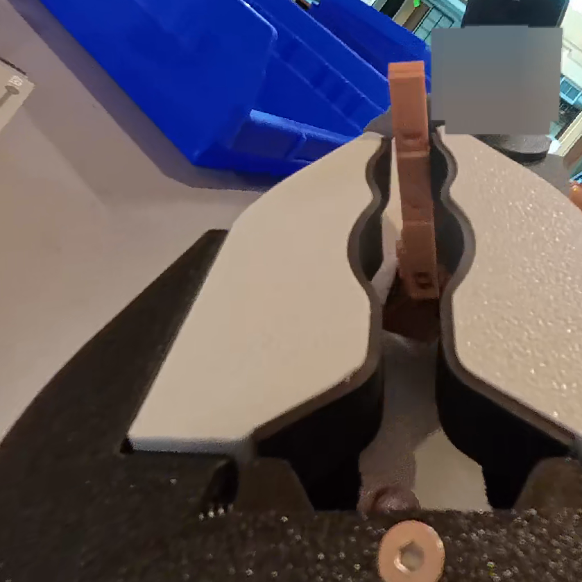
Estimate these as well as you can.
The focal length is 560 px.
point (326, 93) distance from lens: 51.7cm.
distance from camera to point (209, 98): 34.7cm.
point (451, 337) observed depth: 7.5cm.
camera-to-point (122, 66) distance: 39.1cm.
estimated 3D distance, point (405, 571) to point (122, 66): 39.9cm.
